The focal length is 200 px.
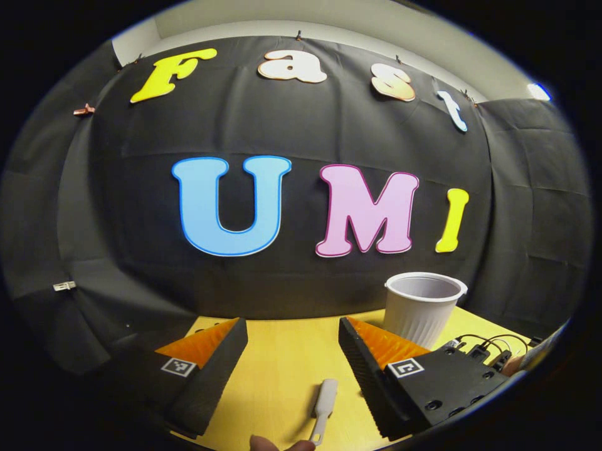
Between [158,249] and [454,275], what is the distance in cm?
118.7

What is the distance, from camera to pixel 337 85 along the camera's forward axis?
1.627ft

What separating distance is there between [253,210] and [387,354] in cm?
49.3

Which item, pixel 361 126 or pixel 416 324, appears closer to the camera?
pixel 416 324

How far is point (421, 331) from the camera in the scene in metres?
0.36

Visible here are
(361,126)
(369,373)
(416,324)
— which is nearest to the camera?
(369,373)

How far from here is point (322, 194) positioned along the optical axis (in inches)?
21.63

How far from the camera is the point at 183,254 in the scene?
515mm

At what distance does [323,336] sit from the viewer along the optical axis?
569 millimetres

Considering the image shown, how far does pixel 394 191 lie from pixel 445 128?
447 mm

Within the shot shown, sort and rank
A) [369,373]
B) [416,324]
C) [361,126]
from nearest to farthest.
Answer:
1. [369,373]
2. [416,324]
3. [361,126]

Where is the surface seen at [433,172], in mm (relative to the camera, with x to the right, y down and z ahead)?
(485, -221, 594)

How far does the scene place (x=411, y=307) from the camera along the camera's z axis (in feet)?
1.27

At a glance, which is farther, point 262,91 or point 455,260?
point 455,260

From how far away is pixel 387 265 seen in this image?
0.63 meters

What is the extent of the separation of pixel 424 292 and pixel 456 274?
37.1 centimetres

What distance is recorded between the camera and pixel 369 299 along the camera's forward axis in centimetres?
66.2

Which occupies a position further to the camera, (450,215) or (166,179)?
(450,215)

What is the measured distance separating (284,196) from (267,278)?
0.923 ft

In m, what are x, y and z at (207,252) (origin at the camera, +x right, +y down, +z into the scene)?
(-0.264, 0.088, 0.522)

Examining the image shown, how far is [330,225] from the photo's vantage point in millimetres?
569

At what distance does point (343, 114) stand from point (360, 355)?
2.098 feet

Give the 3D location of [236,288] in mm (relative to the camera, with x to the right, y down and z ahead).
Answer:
(-202, 224, 575)
